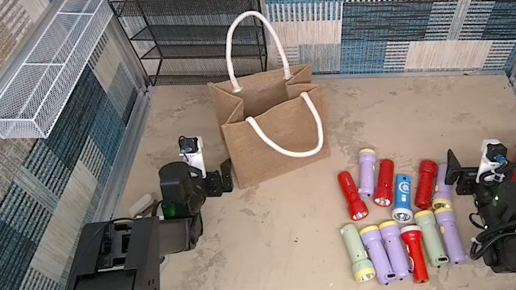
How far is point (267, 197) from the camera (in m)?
0.974
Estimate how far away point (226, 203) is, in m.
0.965
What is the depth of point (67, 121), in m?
0.897
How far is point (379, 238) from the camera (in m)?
0.871
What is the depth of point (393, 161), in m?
1.025
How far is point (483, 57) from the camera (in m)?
1.234
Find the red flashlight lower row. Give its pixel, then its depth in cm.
(412, 235), 87.1 cm
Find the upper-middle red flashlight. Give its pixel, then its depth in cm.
(383, 197), 94.3 cm
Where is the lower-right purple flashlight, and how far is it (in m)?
(390, 231), 0.873 m
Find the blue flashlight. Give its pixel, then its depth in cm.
(403, 213), 91.2 cm
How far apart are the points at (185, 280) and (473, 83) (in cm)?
98.7
